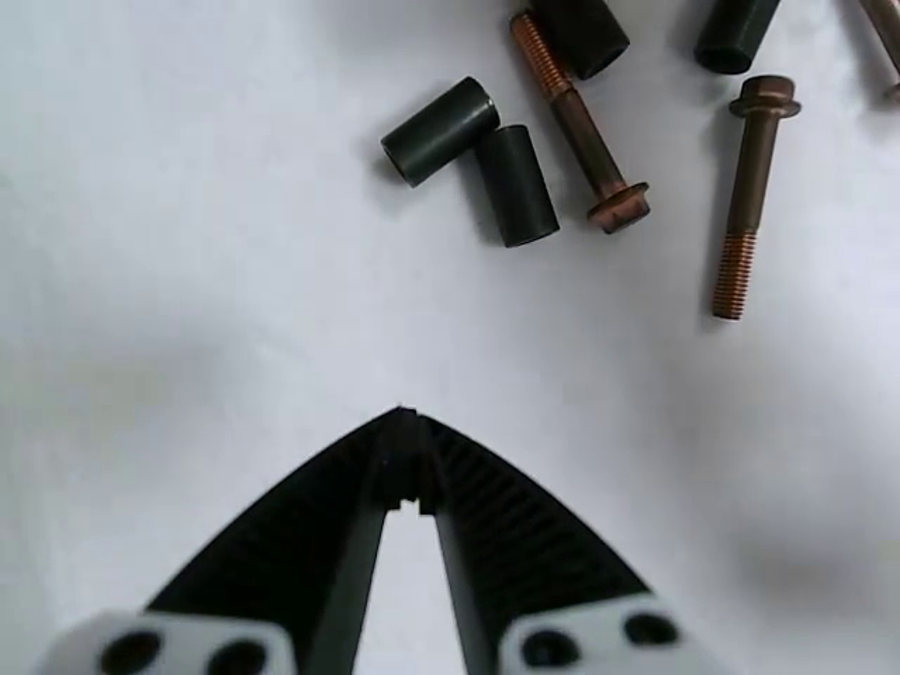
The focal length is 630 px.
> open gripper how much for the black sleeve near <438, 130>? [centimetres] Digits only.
1.7
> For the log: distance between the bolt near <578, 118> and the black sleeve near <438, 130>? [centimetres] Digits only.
4.4
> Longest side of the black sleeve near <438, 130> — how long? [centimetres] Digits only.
3.6
